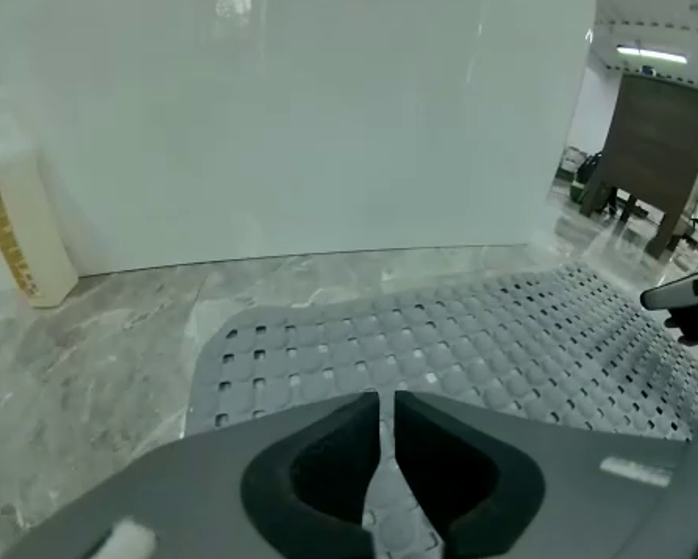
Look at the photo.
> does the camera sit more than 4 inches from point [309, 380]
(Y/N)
Y.
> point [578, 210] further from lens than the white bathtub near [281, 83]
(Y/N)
Y.
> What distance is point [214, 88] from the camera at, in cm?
I'd estimate 19.7 centimetres.
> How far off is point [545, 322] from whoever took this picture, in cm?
22.7 centimetres, roughly.
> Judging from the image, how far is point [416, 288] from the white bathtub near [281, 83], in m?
0.282 metres
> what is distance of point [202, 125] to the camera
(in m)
Roughly 0.218 metres.
